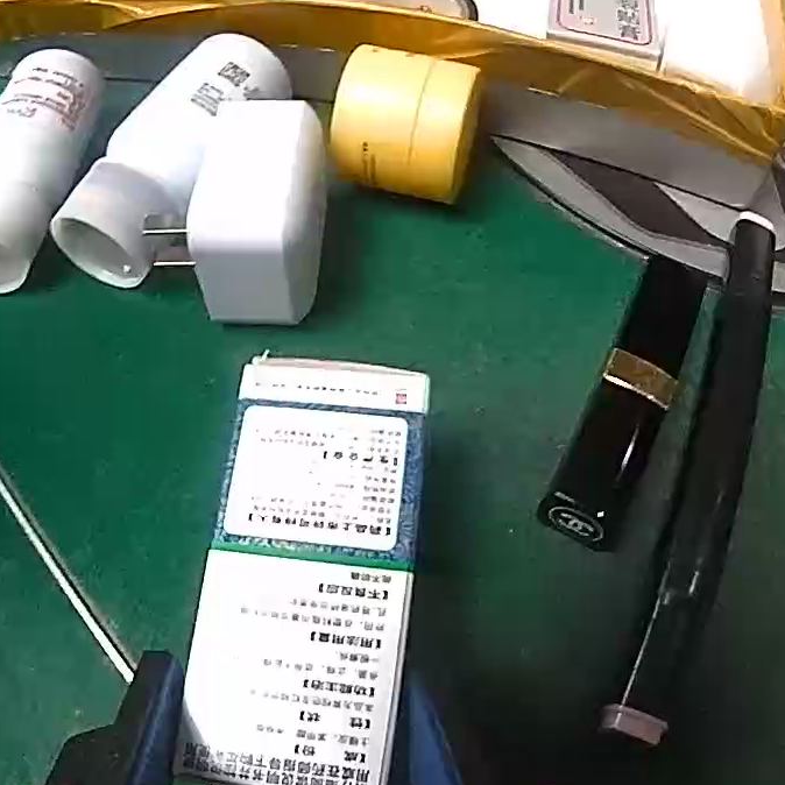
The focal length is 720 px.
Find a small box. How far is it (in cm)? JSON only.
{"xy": [304, 606], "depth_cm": 11.3}
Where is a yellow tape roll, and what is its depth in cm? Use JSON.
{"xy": [401, 133], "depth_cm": 15.8}
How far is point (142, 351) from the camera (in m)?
0.178
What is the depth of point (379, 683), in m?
0.107
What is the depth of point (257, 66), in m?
0.175
